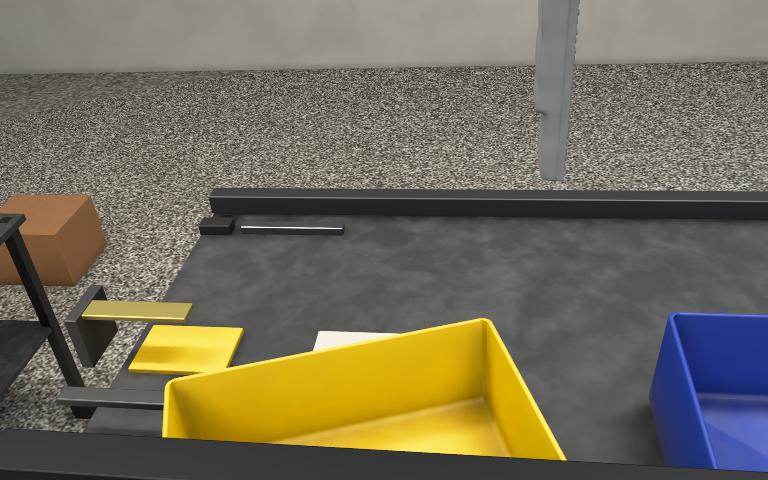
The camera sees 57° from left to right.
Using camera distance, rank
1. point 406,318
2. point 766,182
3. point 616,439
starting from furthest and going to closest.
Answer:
point 766,182 > point 406,318 > point 616,439

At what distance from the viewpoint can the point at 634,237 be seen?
1.012 meters

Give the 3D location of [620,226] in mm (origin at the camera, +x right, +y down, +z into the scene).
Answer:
(348, -20, 1038)

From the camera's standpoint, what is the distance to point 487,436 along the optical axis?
0.723 m

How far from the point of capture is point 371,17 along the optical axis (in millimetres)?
3900

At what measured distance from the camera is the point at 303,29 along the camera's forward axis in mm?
3986

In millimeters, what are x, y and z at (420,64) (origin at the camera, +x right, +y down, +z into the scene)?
(208, -1001, 4017)

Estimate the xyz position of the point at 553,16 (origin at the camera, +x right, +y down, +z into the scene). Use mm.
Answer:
(73, -96, 303)

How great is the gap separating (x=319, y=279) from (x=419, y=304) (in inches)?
5.93

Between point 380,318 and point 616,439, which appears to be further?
point 380,318

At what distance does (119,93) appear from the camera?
3.986m

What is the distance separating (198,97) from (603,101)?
2.137 metres

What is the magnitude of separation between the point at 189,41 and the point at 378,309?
361.0 cm

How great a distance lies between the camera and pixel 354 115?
3530 mm

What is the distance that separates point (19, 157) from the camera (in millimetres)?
3371

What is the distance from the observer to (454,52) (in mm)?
3954

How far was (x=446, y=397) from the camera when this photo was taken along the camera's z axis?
75.3cm

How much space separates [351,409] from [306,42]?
3568mm

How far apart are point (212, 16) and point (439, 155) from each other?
1759 mm

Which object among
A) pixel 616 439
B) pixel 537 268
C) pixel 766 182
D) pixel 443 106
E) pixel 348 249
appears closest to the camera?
pixel 616 439

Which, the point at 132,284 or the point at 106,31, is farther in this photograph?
the point at 106,31

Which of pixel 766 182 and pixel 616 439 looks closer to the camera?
pixel 616 439

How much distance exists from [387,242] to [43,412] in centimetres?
142.6
